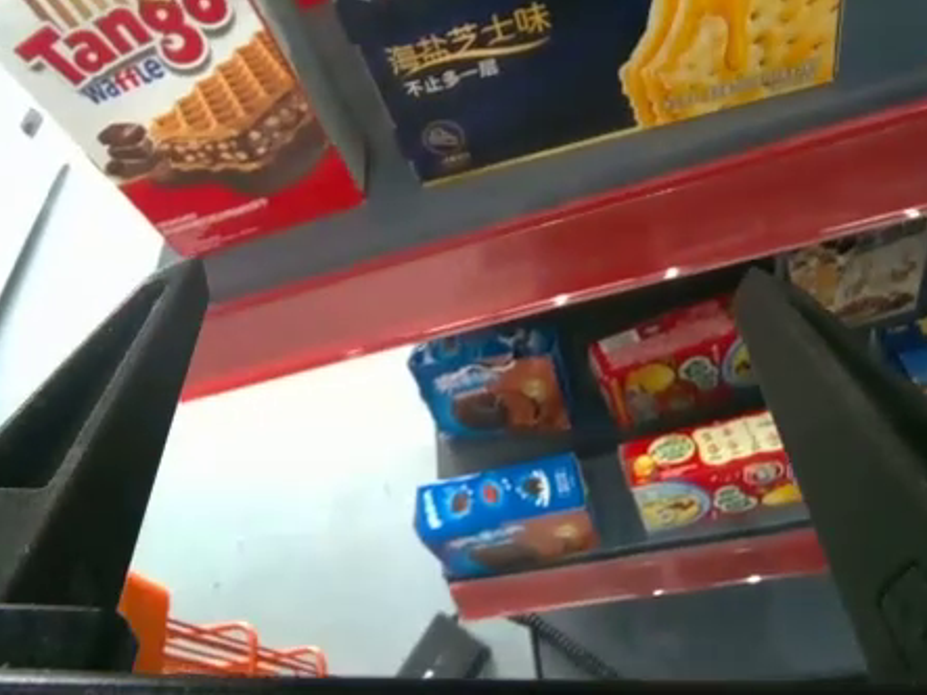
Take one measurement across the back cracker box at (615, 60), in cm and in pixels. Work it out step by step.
Physical size ~ 16.2 cm
Edge pixels: (365, 60), (833, 60)
Size in the image = 833 - 365 = 468 px
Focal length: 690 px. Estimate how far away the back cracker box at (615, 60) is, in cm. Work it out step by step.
Depth = focal length * physical size / size in the image = 690 * 16.2 / 468 = 23.9 cm
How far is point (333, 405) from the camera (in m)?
1.439
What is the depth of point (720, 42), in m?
0.232
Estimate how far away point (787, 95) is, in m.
0.244
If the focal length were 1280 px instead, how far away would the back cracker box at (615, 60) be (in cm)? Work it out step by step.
Depth = focal length * physical size / size in the image = 1280 * 16.2 / 468 = 44.3 cm
